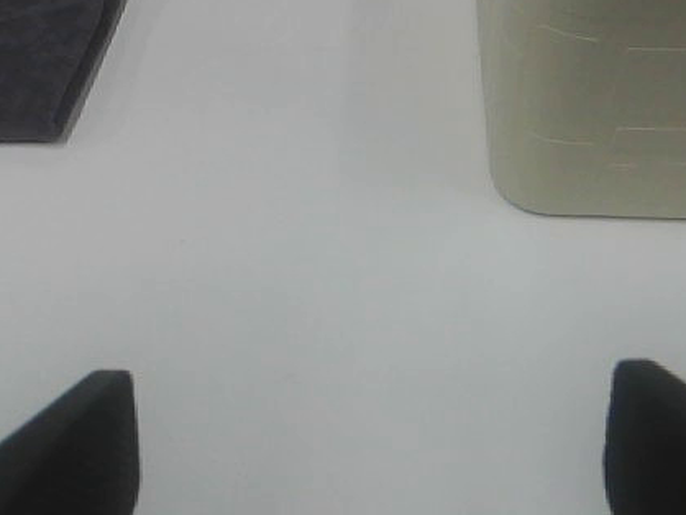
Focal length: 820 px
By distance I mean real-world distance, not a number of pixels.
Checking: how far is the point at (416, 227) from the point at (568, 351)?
~106 mm
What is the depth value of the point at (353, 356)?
~407 mm
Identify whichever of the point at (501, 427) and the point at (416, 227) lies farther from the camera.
The point at (416, 227)
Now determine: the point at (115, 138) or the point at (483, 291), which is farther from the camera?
The point at (115, 138)
